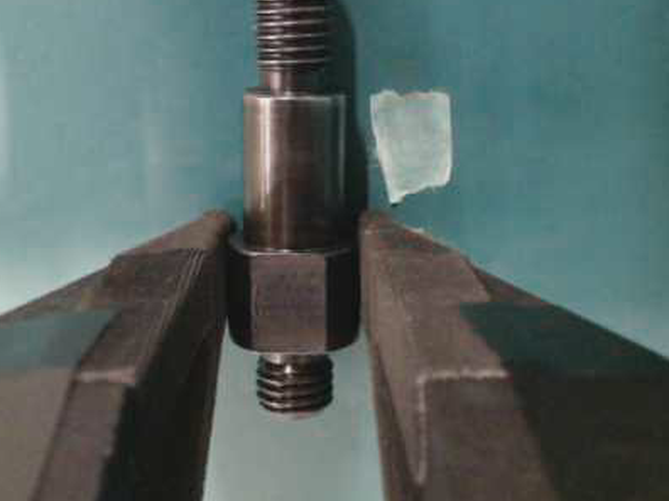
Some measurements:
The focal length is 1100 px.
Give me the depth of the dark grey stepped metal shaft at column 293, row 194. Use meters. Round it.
0.15 m
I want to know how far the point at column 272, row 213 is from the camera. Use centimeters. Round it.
15 cm
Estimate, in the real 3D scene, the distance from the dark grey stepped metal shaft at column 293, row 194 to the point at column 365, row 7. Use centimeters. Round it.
3 cm
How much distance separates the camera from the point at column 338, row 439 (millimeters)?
156 mm
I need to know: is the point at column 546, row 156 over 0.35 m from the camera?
no
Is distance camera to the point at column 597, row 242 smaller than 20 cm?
yes
